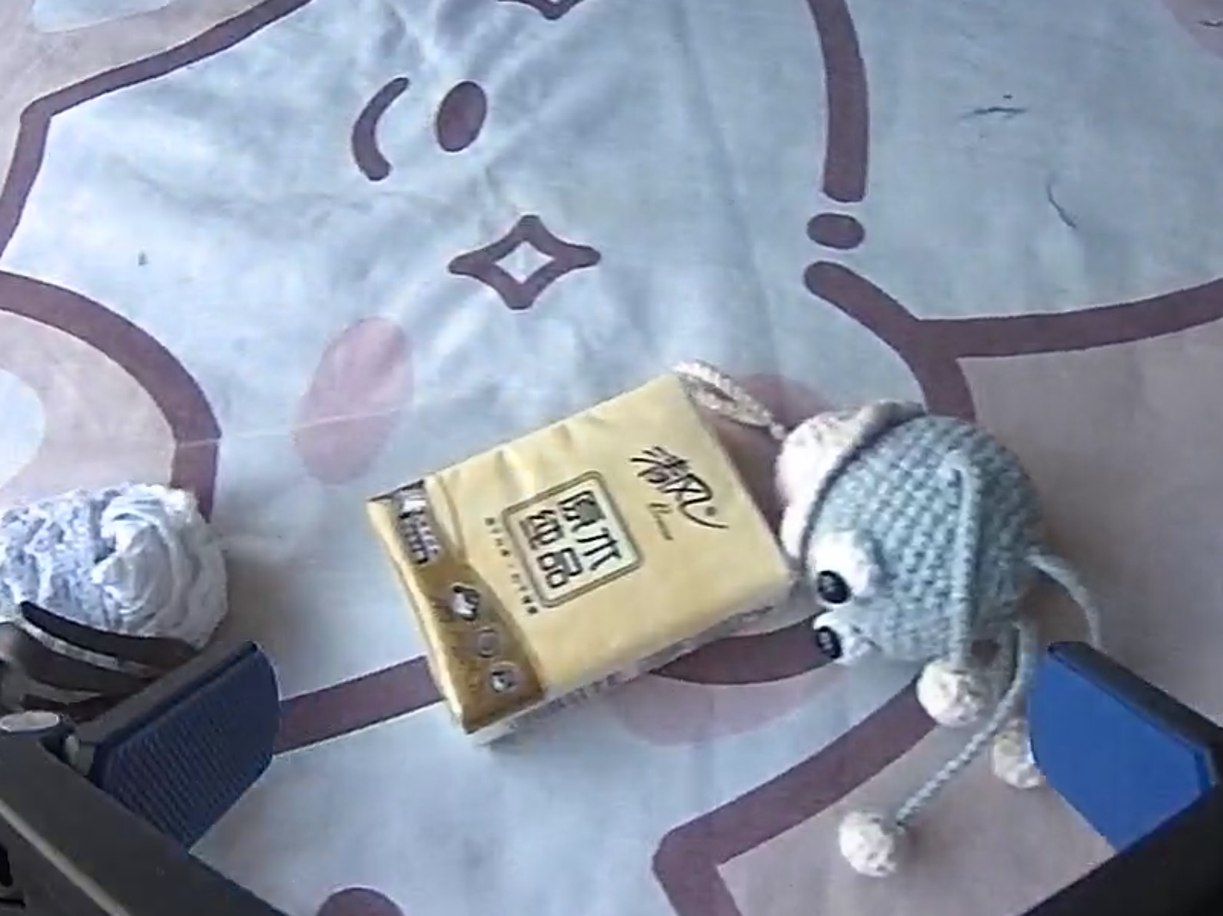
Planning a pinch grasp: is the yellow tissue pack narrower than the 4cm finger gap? no
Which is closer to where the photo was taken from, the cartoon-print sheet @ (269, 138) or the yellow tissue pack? the yellow tissue pack
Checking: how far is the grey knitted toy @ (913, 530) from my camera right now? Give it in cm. 21.3cm
